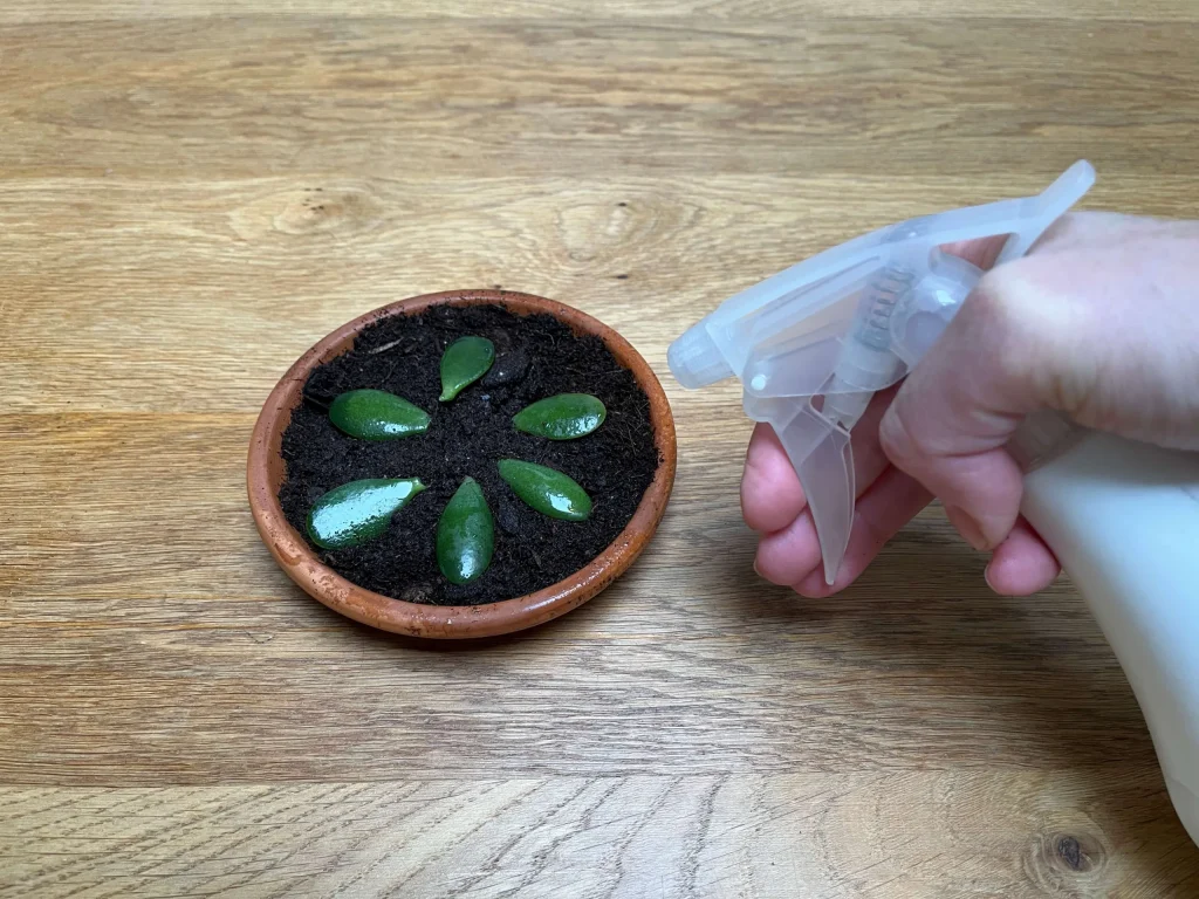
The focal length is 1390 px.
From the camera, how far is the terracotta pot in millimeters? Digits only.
361
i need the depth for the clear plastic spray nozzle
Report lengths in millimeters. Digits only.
340
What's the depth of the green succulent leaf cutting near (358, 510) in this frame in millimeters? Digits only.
387
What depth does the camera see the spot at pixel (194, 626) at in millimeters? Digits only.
386
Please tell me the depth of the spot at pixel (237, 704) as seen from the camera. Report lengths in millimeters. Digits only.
372
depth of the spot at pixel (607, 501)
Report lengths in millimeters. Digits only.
396
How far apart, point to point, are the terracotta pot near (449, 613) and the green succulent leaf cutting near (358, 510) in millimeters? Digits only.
45
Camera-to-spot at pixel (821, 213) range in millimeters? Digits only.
500
